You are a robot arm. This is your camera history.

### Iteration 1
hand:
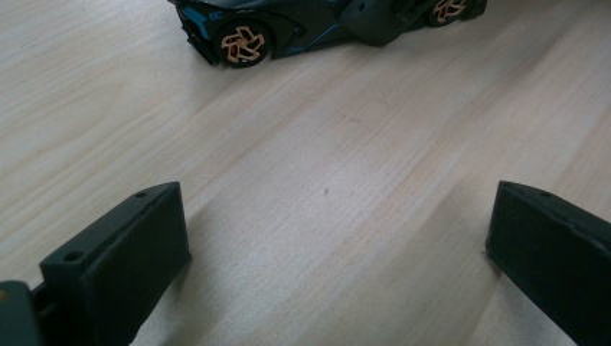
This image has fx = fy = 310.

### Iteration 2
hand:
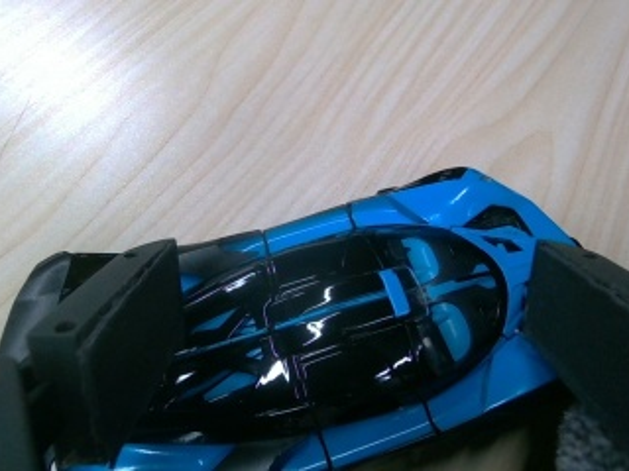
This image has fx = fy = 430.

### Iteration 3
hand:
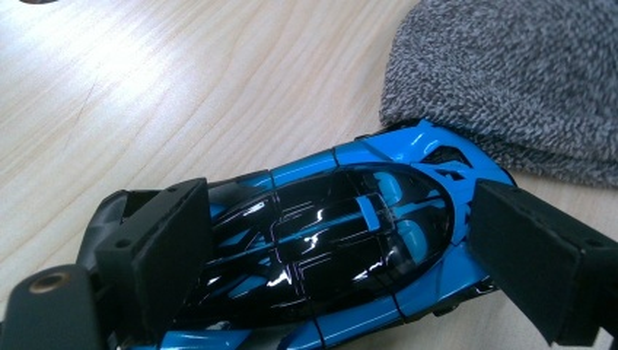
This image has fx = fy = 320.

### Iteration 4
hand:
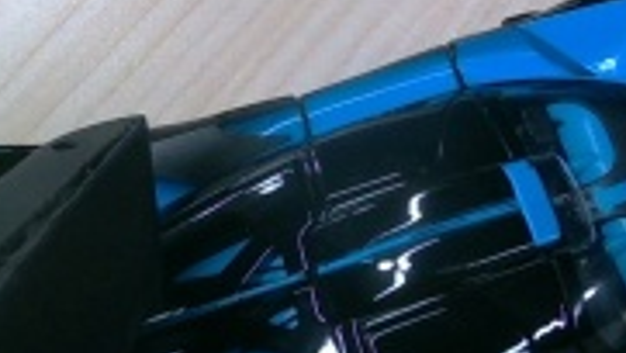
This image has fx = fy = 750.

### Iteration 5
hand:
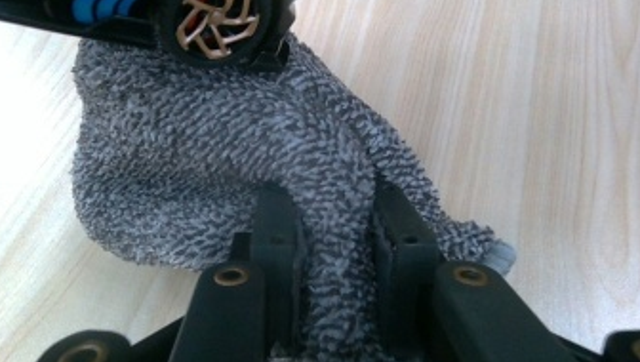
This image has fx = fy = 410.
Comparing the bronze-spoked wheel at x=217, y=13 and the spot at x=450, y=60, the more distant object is the spot at x=450, y=60.
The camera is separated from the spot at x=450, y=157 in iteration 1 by 11.5 cm.
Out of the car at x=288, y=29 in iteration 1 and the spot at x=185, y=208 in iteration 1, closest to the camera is the spot at x=185, y=208 in iteration 1.
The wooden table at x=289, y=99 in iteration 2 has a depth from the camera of 17.1 cm.
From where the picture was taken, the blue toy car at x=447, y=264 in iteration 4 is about 9.6 cm away.
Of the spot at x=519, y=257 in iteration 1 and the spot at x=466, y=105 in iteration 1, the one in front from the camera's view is the spot at x=519, y=257 in iteration 1.
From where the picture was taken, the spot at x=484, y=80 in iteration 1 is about 13.2 cm away.
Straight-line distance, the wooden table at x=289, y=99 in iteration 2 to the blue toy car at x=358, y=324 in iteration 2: 10.6 cm.
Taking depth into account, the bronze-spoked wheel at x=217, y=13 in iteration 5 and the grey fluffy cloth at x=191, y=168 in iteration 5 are 3.9 cm apart.
